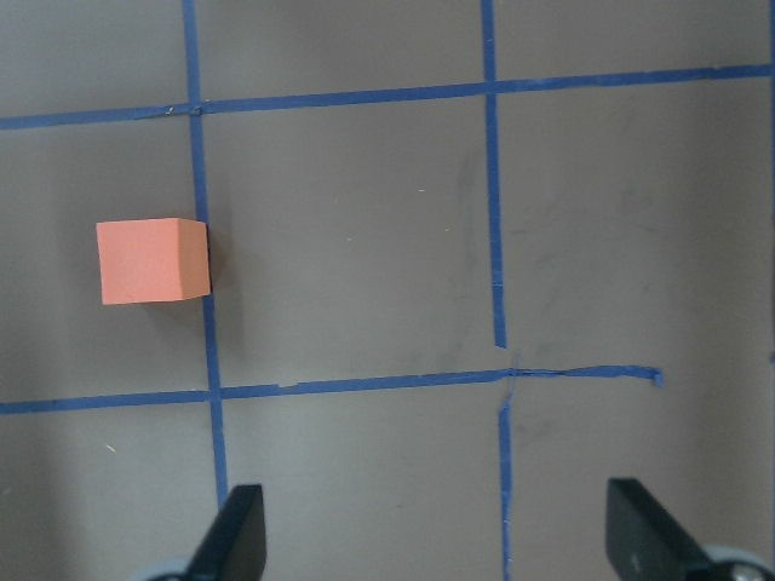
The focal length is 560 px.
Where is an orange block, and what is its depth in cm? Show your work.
Location: (151, 259)
Edges: (100, 263), (207, 257)
Size in the image = √((207 - 100)² + (263 - 257)²) = 107 px
Physical size ≈ 7.9 cm
Distance = focal length × physical size / size in the image = 560 × 7.9 / 107 = 41.3 cm
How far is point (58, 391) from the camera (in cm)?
47.8
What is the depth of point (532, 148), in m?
0.463
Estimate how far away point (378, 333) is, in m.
0.475
